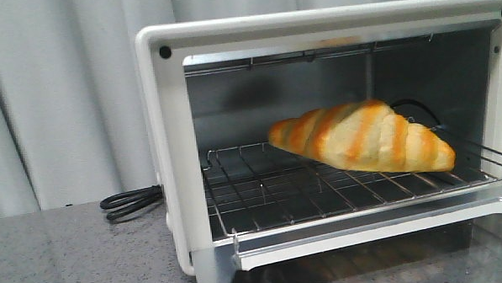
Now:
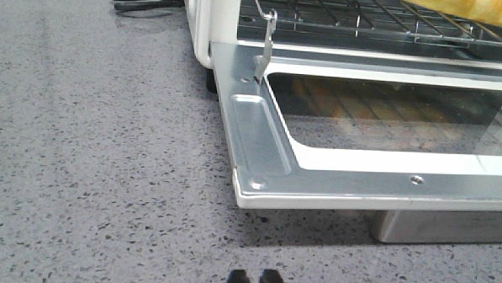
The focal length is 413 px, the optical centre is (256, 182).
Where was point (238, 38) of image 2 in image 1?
[214, 240]
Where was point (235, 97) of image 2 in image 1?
out of view
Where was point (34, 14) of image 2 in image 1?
[38, 247]
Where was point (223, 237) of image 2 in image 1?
out of view
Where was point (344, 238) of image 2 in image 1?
out of view
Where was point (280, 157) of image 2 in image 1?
out of view
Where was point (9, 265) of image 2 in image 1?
out of view
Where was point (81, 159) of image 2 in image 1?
out of view
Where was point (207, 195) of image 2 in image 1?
out of view
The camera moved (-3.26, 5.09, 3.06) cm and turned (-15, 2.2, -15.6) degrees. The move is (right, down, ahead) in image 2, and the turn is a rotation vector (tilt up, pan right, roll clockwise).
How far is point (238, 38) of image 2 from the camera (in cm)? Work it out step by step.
Match in image 1: (214, 240)
Lens distortion: small
Without the rotation = (214, 240) rotated by (15, -2.2, 15.6) degrees = (199, 117)
Disparity in y = 117 - 38 = 79 px
Pixels from centre = 117 - 182 = -65 px
Depth = (focal length * move down - pixels from centre * move ahead) / disparity = (413 * 5.09 - (-65) * 3.06) / 79 = (2102.17 - (-198.9)) / 79 = 2301.07 / 79 = 29.1 cm
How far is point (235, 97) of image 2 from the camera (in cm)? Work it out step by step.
Match in image 1: out of view, so can't triangulate
Depth by eye ~ 23.1 cm
